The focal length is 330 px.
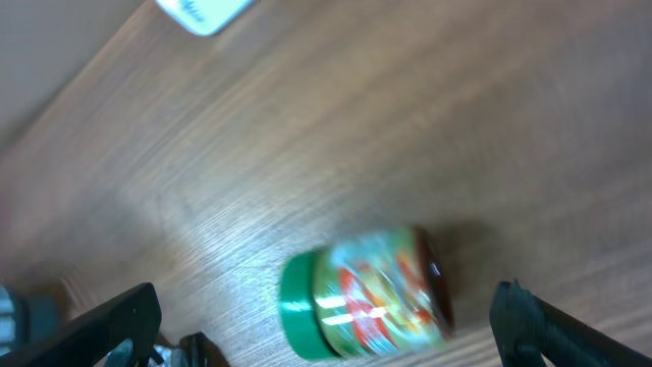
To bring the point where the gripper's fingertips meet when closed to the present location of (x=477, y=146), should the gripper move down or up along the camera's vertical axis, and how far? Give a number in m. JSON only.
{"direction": "up", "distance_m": 0.059}

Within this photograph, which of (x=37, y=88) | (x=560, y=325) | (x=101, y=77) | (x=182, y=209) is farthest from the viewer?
(x=37, y=88)

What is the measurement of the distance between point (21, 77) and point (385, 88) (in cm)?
55.1

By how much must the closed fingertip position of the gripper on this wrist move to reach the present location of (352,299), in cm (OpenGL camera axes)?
(1.5, -2.6, -7.7)

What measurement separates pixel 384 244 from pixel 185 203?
0.23m

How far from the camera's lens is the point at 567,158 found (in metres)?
0.19

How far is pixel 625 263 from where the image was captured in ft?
0.56

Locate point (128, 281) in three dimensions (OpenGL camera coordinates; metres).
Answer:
(-0.210, -0.104, -0.348)

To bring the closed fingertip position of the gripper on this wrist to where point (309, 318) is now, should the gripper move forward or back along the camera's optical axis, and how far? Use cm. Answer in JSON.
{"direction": "forward", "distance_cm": 8.6}

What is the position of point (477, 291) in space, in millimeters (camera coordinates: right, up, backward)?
(92, -65, -199)

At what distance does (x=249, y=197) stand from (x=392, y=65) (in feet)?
0.54

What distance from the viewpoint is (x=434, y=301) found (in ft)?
0.55

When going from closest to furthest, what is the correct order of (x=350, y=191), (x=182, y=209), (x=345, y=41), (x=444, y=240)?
(x=444, y=240)
(x=350, y=191)
(x=345, y=41)
(x=182, y=209)

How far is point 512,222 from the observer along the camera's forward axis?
0.20 meters

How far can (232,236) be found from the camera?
295 millimetres

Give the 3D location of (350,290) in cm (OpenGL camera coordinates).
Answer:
(1.3, -5.6, -17.4)

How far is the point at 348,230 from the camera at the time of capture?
9.63 inches

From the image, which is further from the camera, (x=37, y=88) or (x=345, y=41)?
(x=37, y=88)

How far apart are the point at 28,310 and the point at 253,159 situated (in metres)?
0.33

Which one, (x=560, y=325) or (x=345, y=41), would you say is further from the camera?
(x=345, y=41)

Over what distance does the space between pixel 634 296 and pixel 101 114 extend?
556mm

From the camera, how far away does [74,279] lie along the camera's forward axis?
39.5cm

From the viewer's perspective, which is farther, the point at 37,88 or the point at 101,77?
the point at 37,88

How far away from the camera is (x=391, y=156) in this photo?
0.24 metres

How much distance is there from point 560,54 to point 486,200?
0.332 ft

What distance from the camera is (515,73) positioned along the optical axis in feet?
0.70

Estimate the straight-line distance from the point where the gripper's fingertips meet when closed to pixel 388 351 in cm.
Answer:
10.2
